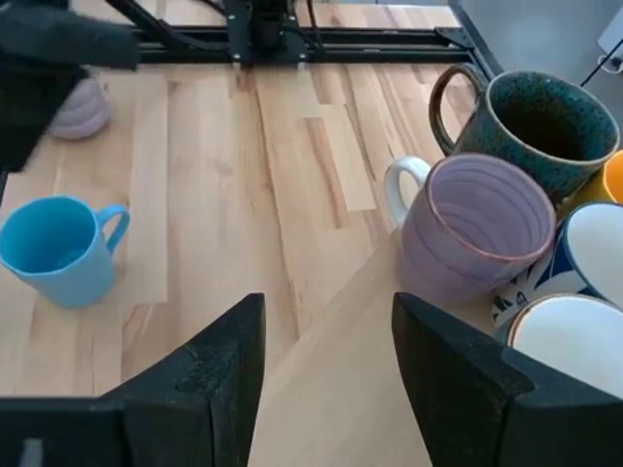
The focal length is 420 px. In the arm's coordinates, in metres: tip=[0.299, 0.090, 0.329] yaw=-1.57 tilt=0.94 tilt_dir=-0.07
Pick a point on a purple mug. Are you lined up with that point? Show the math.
Purple mug: pixel (476, 222)
Spot straight below the gripper: (282, 428)
Gap right in the image: about 0.145 m
Gap up in the image: about 0.143 m
Image right, in the arm's axes = (cos(yaw), sin(yaw)) = (cos(-1.57), sin(-1.57)) = (0.001, -1.000)
Image up, in the arm's axes = (-sin(yaw), cos(yaw)) = (1.000, 0.001)
Move = gap right * image right + gap up * image up = 0.145 * (0.001, -1.000) + 0.143 * (1.000, 0.001) = (0.143, -0.145) m
Goal = tip + move = (0.299, 0.090) + (0.143, -0.145) = (0.442, -0.055) m
Distance to move = sqrt(0.143^2 + (-0.145)^2) = 0.204 m
Lined up (within 0.02 m)? 0.204 >= 0.02, so no
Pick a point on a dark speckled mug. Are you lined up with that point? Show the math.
Dark speckled mug: pixel (540, 123)
Spot straight below the gripper: (282, 428)
Gap right in the image: about 0.210 m
Gap up in the image: about 0.230 m
Image right, in the arm's axes = (cos(yaw), sin(yaw)) = (cos(-1.57), sin(-1.57)) = (0.001, -1.000)
Image up, in the arm's axes = (-sin(yaw), cos(yaw)) = (1.000, 0.001)
Move = gap right * image right + gap up * image up = 0.210 * (0.001, -1.000) + 0.230 * (1.000, 0.001) = (0.230, -0.210) m
Goal = tip + move = (0.299, 0.090) + (0.230, -0.210) = (0.529, -0.120) m
Distance to move = sqrt(0.230^2 + (-0.210)^2) = 0.311 m
Lined up (within 0.02 m)? 0.311 >= 0.02, so no
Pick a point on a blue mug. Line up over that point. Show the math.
Blue mug: pixel (53, 248)
Spot straight below the gripper: (282, 428)
Gap right in the image: about -0.243 m
Gap up in the image: about 0.188 m
Image right, in the arm's axes = (cos(yaw), sin(yaw)) = (cos(-1.57), sin(-1.57)) = (0.001, -1.000)
Image up, in the arm's axes = (-sin(yaw), cos(yaw)) = (1.000, 0.001)
Move = gap right * image right + gap up * image up = -0.243 * (0.001, -1.000) + 0.188 * (1.000, 0.001) = (0.188, 0.243) m
Goal = tip + move = (0.299, 0.090) + (0.188, 0.243) = (0.487, 0.333) m
Distance to move = sqrt(0.188^2 + 0.243^2) = 0.307 m
Lined up to begin with (within 0.02 m)? 0.307 >= 0.02, so no
